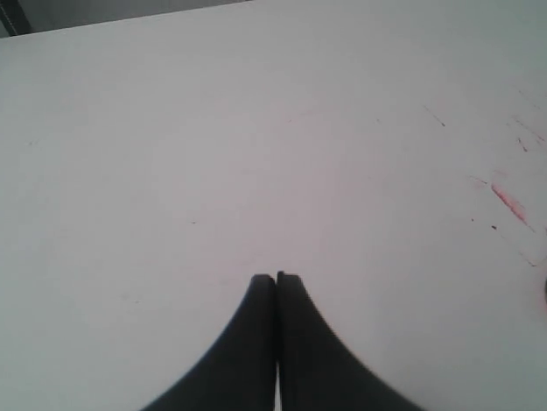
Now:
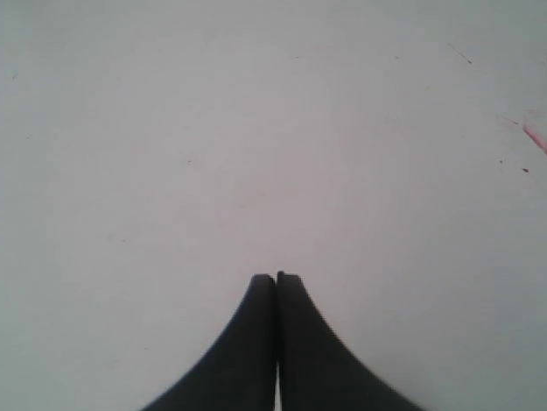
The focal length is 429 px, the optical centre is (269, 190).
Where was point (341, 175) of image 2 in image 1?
[331, 235]
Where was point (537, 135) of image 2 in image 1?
[504, 193]
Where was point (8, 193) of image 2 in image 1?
[30, 259]
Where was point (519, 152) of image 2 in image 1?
[488, 211]
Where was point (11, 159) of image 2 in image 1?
[32, 227]
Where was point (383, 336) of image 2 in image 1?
hidden
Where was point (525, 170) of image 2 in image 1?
[494, 227]
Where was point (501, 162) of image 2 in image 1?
[472, 220]
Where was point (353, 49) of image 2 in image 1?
[338, 113]
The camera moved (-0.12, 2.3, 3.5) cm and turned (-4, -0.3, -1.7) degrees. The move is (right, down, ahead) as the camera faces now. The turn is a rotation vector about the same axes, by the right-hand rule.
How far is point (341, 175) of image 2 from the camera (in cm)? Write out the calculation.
Match in image 1: (331, 235)
Lens distortion: small
Corrected for the turn = (331, 235) rotated by (4, 0.3, 1.7) degrees = (332, 207)
Disparity in y = 207 - 175 = 32 px
Pixels from centre = 207 - 190 = 17 px
Depth = (focal length · move down - pixels from centre · move ahead) / disparity = (429 · 2.3 - 17 · 3.5) / 32 = (986.7 - 59.5) / 32 = 927.2 / 32 = 29.0 cm
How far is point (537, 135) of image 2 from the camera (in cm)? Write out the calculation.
Match in image 1: (504, 193)
Lens distortion: small
Corrected for the turn = (504, 193) rotated by (4, 0.3, 1.7) degrees = (508, 170)
Disparity in y = 170 - 135 = 35 px
Pixels from centre = 170 - 190 = -20 px
Depth = (focal length · move down - pixels from centre · move ahead) / disparity = (429 · 2.3 - (-20) · 3.5) / 35 = (986.7 - (-70)) / 35 = 1056.7 / 35 = 30.2 cm
